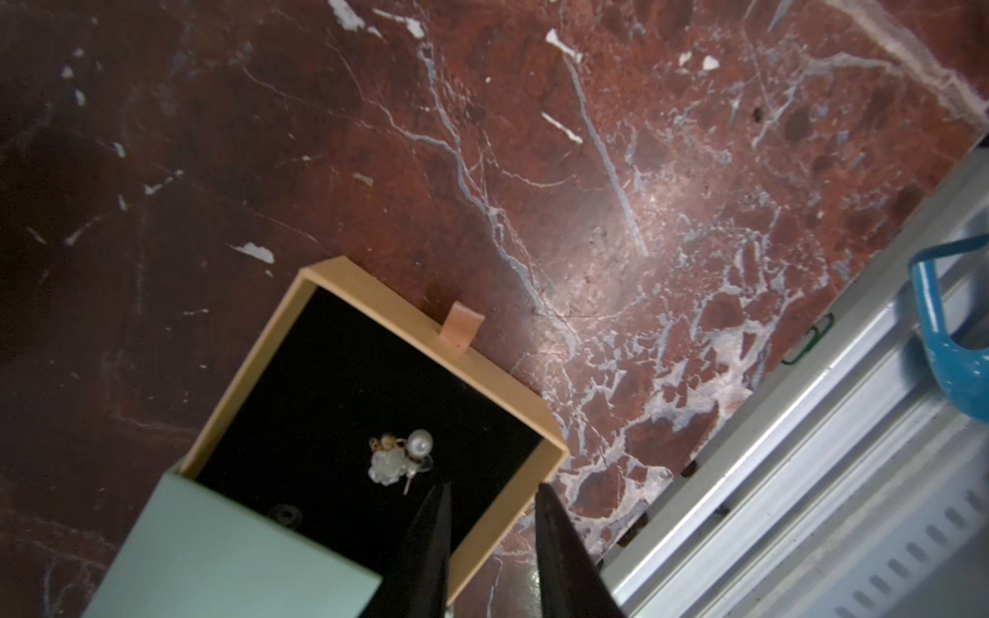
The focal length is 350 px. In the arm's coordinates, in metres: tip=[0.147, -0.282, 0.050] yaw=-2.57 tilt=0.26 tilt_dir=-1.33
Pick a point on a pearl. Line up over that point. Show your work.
Pearl: pixel (421, 443)
Where the gripper would land: (487, 451)
Gap right in the image ≈ -0.021 m
Gap up in the image ≈ 0.008 m
Image right, in the arm's axes = (cos(yaw), sin(yaw)) = (cos(-2.57), sin(-2.57)) = (-0.841, -0.541)
Image up, in the arm's axes = (-sin(yaw), cos(yaw)) = (0.541, -0.841)
Move = gap right × image right + gap up × image up = -0.021 × (-0.841, -0.541) + 0.008 × (0.541, -0.841) = (0.022, 0.005) m
Goal = tip + move = (0.147, -0.282) + (0.022, 0.005) = (0.169, -0.277) m
Length of the move = √(0.022² + 0.005²) = 0.023 m
Lined up before the move (within 0.02 m)? 0.023 ≥ 0.02, so no
